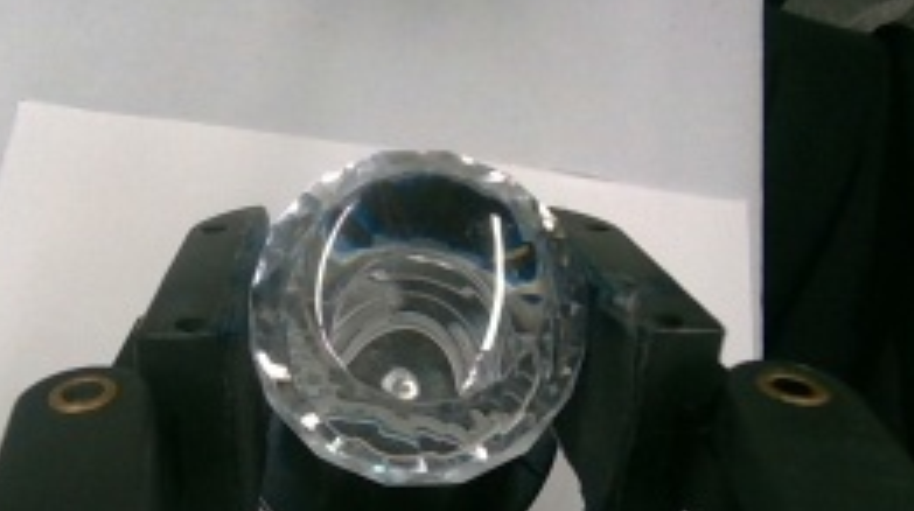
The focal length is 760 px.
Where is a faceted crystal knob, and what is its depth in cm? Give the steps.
Location: (418, 316)
Endpoints: (253, 318), (583, 318)
Size in pixels = 583 - 253 = 330 px
Physical size: about 3.8 cm
Distance = focal length * physical size / size in pixels = 760 * 3.8 / 330 = 8.8 cm
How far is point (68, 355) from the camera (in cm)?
13.7
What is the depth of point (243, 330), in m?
0.084
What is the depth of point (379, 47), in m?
0.160
